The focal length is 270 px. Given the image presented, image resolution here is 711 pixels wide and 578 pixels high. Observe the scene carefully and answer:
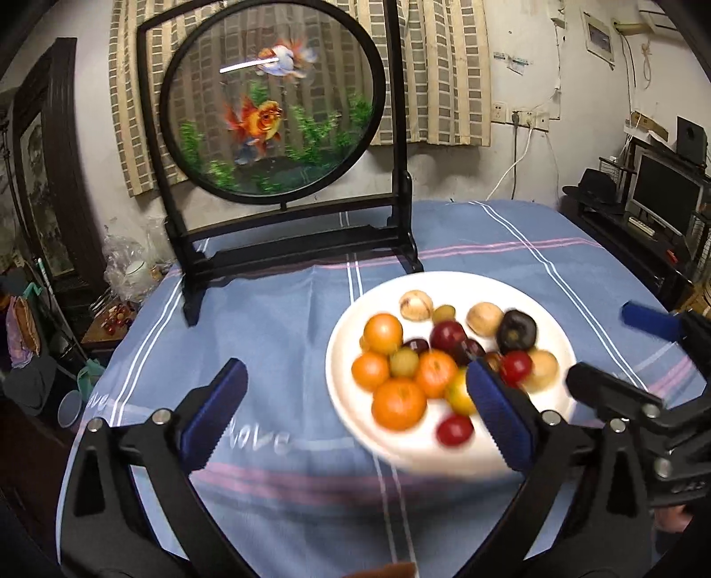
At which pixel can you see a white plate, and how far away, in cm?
(342, 355), 25.9 cm

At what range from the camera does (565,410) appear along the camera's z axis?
16.5cm

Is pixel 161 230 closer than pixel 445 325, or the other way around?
pixel 445 325

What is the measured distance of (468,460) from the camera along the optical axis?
0.557ft

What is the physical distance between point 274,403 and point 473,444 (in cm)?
18.5

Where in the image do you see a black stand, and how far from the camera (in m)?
[195,307], 0.357 m

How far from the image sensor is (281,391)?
9.80 inches

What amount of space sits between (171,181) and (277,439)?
1026 millimetres

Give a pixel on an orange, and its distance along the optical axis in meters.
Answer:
[383, 332], 0.231 meters

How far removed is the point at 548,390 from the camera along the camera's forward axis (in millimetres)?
205

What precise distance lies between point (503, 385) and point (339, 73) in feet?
1.177

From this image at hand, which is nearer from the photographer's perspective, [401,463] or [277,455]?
[401,463]

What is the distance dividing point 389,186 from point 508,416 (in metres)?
1.036

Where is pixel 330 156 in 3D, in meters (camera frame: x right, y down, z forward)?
(-0.032, -0.166, 0.333)

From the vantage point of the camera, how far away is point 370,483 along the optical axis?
0.174 m

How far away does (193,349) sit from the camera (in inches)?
11.88

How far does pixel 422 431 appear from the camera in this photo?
0.204 m

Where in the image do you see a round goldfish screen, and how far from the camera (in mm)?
[271,115], 286 mm

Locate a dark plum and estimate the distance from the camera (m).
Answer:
(516, 328), 0.223 m

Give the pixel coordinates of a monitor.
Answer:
[666,195]

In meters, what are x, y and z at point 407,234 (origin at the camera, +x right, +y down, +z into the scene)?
(0.075, -0.068, 0.389)

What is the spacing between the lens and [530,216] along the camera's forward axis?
494mm

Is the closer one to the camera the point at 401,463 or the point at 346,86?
the point at 401,463
